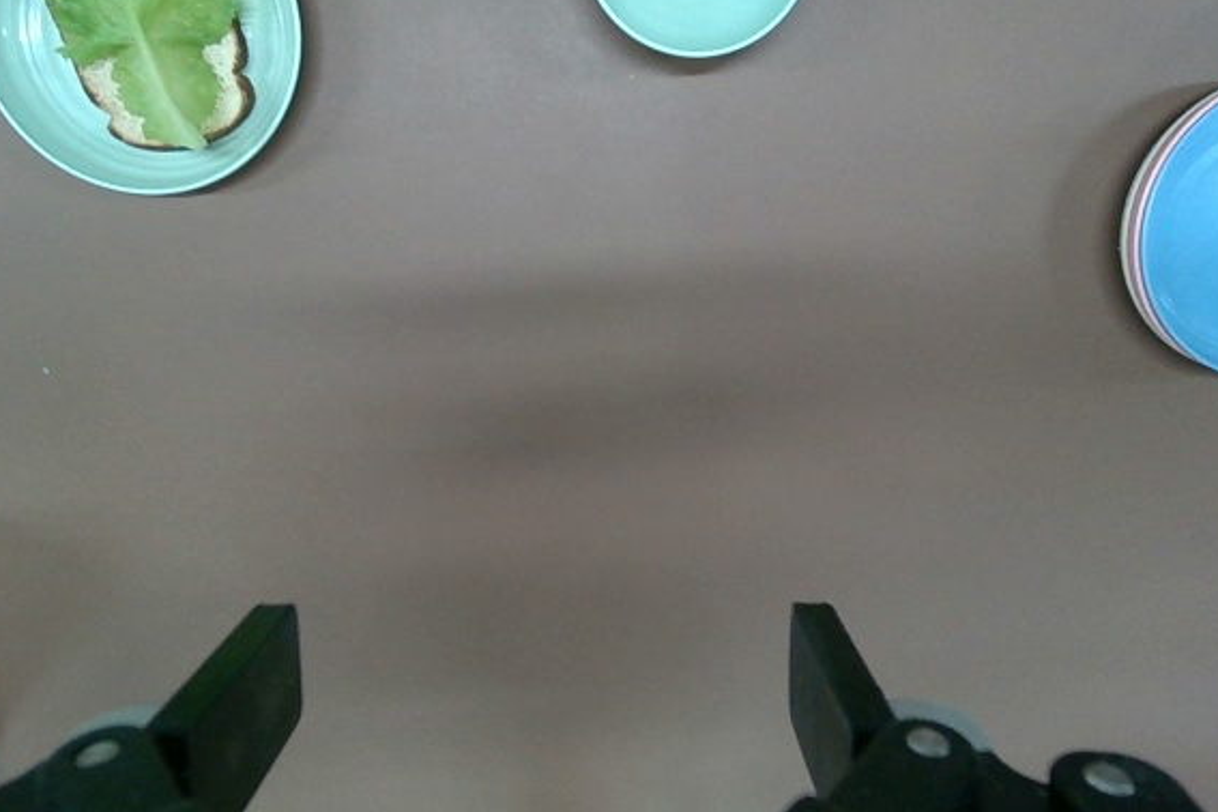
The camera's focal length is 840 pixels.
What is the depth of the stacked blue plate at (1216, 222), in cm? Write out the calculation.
Actual size ≈ 17.1 cm
Edge pixels: (1199, 102), (1199, 364)
Size in the image = 364 − 102 = 262 px
Depth = focal length × actual size ÷ size in the image = 840 × 17.1 ÷ 262 = 54.8 cm
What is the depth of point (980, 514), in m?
0.599
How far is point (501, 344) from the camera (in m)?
0.569
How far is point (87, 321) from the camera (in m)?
0.564
